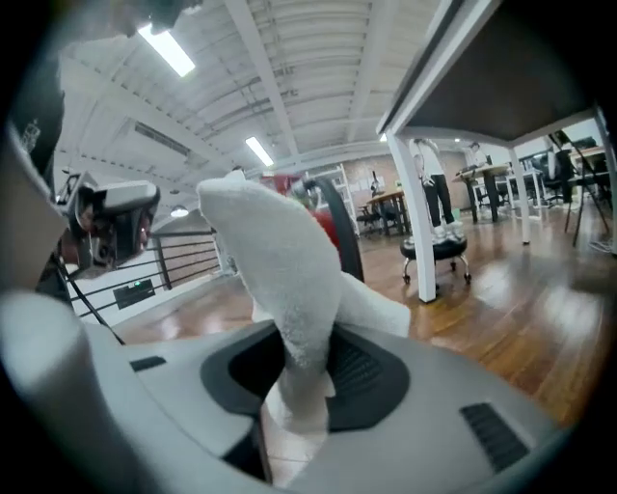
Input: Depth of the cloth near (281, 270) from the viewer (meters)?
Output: 0.067
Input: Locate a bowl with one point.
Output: bowl not found
